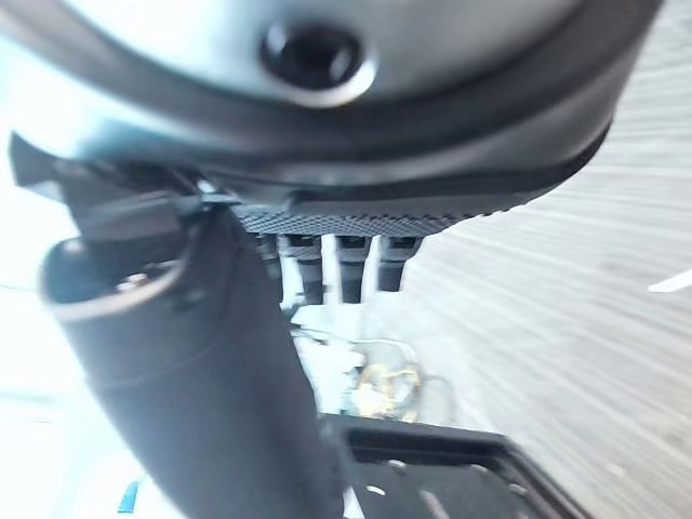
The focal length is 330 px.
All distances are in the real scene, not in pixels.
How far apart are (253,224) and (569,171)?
6.3 centimetres

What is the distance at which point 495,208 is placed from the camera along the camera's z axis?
2.67 inches

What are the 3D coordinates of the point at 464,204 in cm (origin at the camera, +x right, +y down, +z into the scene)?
(2.4, -1.4, 6.6)

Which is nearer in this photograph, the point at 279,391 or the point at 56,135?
the point at 56,135

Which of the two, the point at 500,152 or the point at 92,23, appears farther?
the point at 500,152

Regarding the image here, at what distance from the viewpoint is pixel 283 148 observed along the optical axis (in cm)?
4.5

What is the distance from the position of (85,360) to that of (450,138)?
5.9 centimetres

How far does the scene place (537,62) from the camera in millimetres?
42

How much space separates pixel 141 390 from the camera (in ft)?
0.146

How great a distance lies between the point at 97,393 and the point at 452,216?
0.228ft

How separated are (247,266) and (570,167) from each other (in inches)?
2.43

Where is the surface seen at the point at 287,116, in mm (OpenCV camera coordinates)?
(-8, -21, 43)

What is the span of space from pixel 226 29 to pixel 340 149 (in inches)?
0.79

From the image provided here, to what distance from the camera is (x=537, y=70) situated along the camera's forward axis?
0.044m

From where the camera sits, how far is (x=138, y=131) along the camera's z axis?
0.038 metres

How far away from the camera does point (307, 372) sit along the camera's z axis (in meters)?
0.075

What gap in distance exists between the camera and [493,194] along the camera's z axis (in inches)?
2.49

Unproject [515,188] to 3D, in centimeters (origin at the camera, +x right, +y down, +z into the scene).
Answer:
(3.3, -1.6, 6.2)

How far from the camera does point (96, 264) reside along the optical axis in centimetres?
4.1

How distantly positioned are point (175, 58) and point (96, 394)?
0.137 ft

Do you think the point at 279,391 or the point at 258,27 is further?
the point at 279,391
